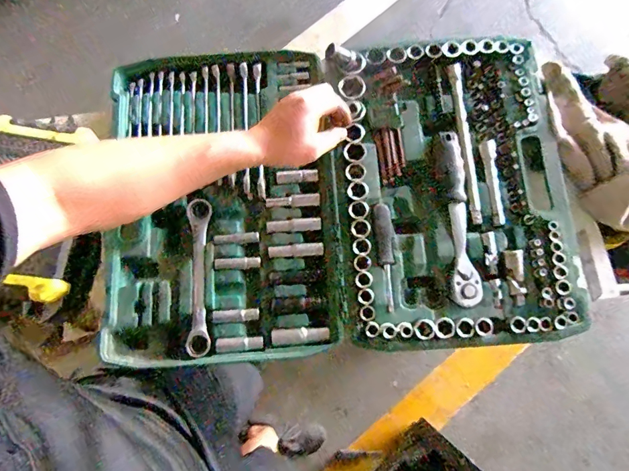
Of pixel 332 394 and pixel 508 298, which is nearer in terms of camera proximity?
pixel 508 298

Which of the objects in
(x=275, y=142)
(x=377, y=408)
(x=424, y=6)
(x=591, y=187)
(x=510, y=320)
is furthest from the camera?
(x=424, y=6)

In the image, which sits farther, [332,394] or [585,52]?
[585,52]

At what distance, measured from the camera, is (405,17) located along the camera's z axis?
1.53 meters

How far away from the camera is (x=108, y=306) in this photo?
54.0 cm

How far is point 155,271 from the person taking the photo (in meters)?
0.56

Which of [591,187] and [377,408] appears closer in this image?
[591,187]

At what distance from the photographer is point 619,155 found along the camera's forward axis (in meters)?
0.55

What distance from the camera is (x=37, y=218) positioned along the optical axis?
35.3 centimetres

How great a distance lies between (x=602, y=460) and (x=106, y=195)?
5.352ft

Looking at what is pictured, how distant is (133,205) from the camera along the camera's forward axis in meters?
0.42

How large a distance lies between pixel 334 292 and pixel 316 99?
0.827ft

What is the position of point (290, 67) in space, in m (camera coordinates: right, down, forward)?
(-0.038, -0.264, 0.619)

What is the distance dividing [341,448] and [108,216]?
115.1 cm

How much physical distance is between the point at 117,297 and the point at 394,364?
1.07 meters

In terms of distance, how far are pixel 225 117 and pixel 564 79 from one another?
20.28 inches

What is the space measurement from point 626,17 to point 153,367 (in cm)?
214.8

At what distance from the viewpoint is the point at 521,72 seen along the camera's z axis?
1.943 ft

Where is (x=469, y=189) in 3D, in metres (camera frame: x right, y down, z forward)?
(0.219, -0.065, 0.558)

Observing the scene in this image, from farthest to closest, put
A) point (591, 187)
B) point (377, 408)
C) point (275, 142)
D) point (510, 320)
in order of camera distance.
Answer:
1. point (377, 408)
2. point (591, 187)
3. point (510, 320)
4. point (275, 142)

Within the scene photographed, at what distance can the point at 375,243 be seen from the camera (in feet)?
1.77

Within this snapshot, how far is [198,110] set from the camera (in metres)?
0.59

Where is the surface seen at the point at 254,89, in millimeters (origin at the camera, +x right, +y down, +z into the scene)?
(-92, -225, 605)
